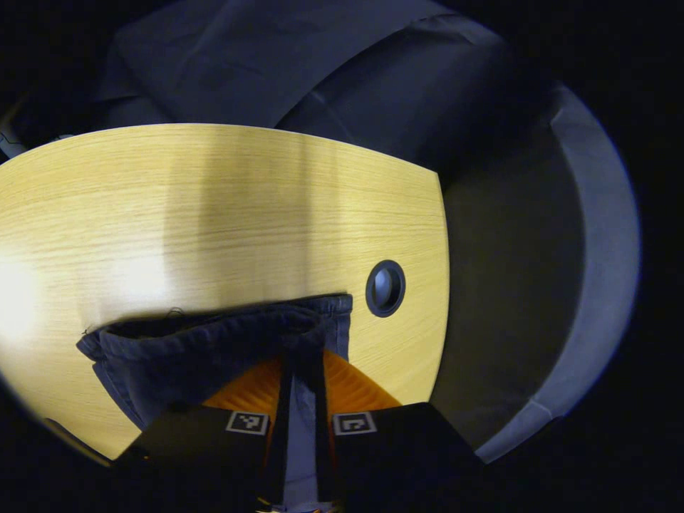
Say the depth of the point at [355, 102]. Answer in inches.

12.7

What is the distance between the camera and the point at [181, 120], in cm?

36.8

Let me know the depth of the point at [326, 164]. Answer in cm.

17.8

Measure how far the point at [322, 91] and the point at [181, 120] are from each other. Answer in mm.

375

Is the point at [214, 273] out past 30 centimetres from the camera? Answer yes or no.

no

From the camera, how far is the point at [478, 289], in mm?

280

